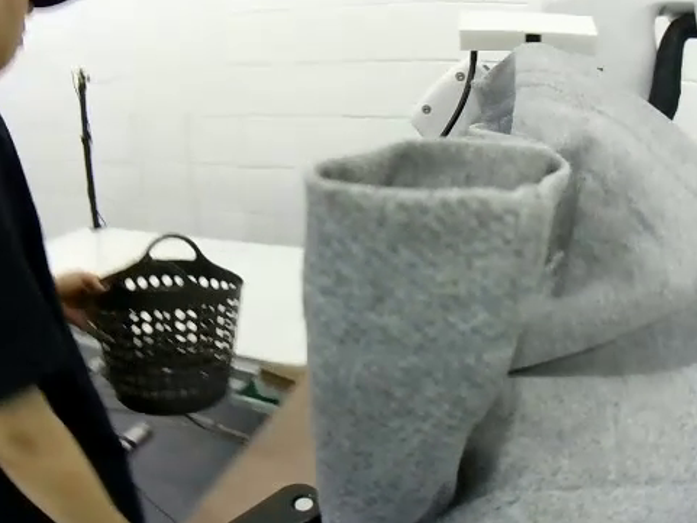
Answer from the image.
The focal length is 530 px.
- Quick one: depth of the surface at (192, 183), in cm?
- 205.3 cm.
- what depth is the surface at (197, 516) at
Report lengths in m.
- 0.576 m.
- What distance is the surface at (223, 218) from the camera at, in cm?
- 204.3 cm.
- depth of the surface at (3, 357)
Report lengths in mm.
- 366 mm.
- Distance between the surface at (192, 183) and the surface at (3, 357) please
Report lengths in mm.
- 1768 mm.
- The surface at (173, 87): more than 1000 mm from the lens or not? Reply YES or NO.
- YES.
